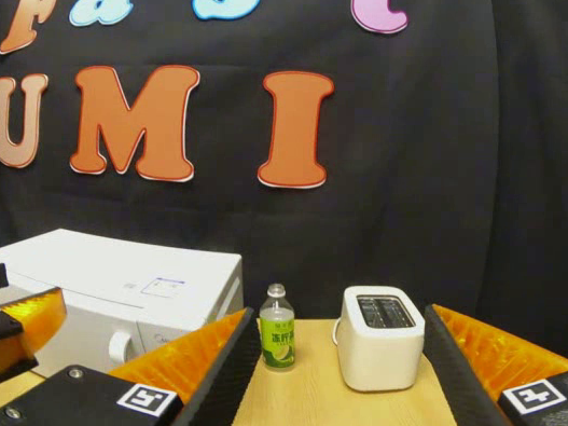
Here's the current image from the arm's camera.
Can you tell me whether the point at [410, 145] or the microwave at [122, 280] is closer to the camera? microwave at [122, 280]
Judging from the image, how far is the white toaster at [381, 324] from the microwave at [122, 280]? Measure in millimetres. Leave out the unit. 381
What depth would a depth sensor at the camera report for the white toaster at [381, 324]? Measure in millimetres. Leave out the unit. 493
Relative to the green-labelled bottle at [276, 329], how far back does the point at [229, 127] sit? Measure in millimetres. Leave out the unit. 180
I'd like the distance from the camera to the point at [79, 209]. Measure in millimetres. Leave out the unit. 786
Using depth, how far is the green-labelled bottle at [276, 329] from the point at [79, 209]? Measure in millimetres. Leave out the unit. 603
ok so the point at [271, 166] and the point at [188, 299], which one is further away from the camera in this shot point at [271, 166]
